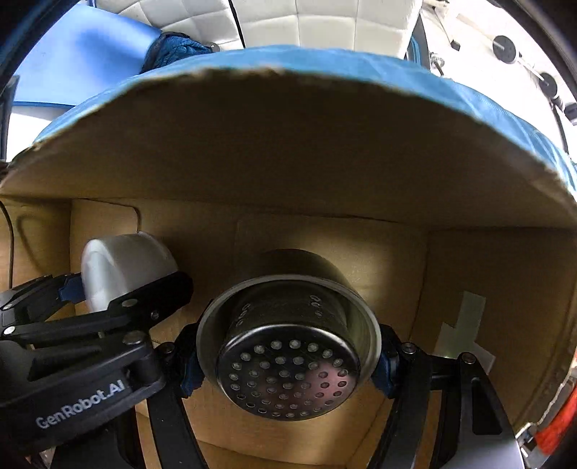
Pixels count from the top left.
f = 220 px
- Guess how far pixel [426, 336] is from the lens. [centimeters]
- It's 11 centimeters away.
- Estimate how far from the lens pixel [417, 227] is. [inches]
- I'd estimate 5 inches.
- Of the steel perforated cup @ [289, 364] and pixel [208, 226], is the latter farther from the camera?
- Yes.
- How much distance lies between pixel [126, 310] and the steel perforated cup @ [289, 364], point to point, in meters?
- I'd say 0.07 meters.
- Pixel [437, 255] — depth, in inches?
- Roughly 4 inches from the viewpoint.
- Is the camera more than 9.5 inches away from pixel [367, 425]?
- No.
